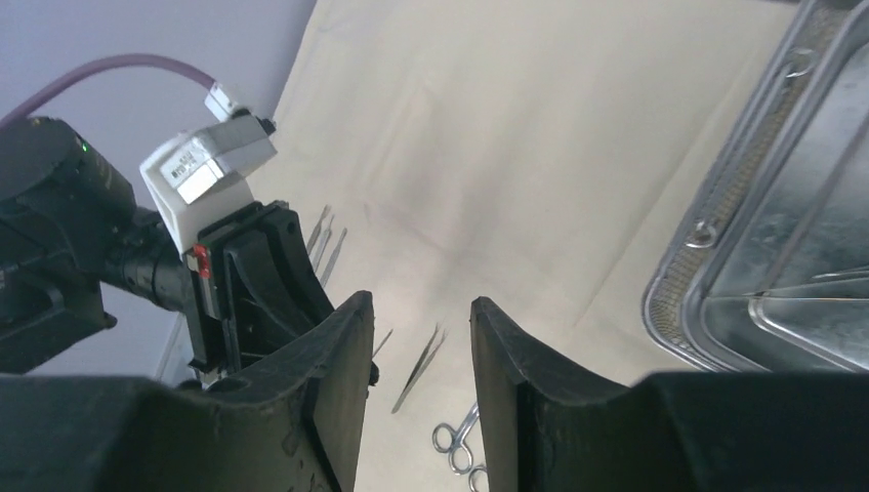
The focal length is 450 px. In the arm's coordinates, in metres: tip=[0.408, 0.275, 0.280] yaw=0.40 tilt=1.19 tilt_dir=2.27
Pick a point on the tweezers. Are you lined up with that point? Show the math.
Tweezers: pixel (429, 351)
Spot straight below the gripper: (617, 328)
Gap right in the picture ≈ -0.190 m
Gap up in the picture ≈ -0.017 m
Picture right, in the arm's axes = (cos(yaw), sin(yaw)) = (cos(0.40), sin(0.40)) = (0.921, 0.389)
Picture up, in the arm's axes = (-sin(yaw), cos(yaw)) = (-0.389, 0.921)
Move = gap right × picture right + gap up × picture up = -0.190 × (0.921, 0.389) + (-0.017) × (-0.389, 0.921) = (-0.168, -0.090) m
Target = tip + move = (0.408, 0.275) + (-0.168, -0.090) = (0.240, 0.185) m
Distance to move = √((-0.168)² + (-0.090)²) = 0.191 m
Lined up (within 0.02 m)? 0.191 ≥ 0.02, so no
